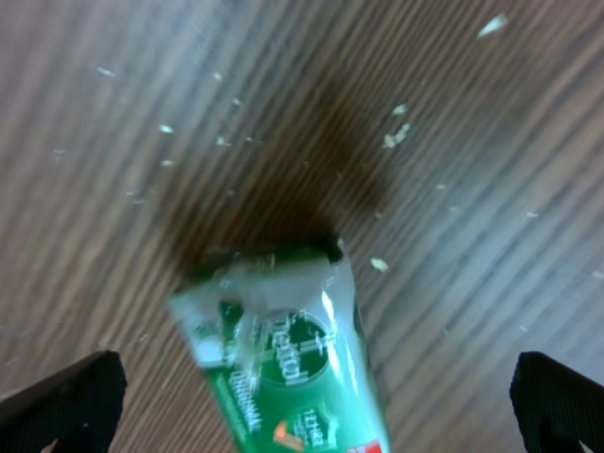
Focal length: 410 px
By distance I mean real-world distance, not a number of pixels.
From the spot at pixel (92, 191), how far is the spot at pixel (496, 285)? Reply in plain English.
Estimated: 14.6 cm.
Tell me the distance from the camera to the spot at pixel (161, 212). Reply in plain English.
The spot at pixel (161, 212) sits about 14.0 cm away.
How much farther from the viewer is the spot at pixel (181, 389) than the spot at pixel (92, 191)? Reply in plain English.
Around 2.9 cm, I think.
